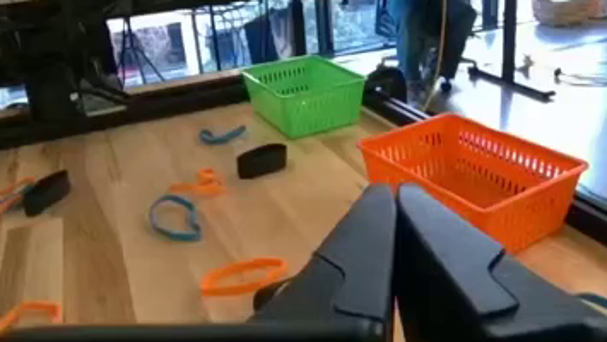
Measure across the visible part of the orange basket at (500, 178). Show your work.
Real span ≈ 16.0 cm
Edge pixels: (378, 135), (565, 215)
Span in the image = √((565 - 378)² + (215 - 135)²) = 203 px
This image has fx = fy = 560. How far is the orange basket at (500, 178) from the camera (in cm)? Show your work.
Distance from the camera = focal length · real span / span in the image = 560 · 16.0 / 203 = 44.1 cm
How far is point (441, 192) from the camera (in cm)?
38.0
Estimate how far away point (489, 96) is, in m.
3.280
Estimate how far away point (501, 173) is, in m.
0.464
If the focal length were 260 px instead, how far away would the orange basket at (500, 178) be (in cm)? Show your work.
Distance from the camera = focal length · real span / span in the image = 260 · 16.0 / 203 = 20.5 cm
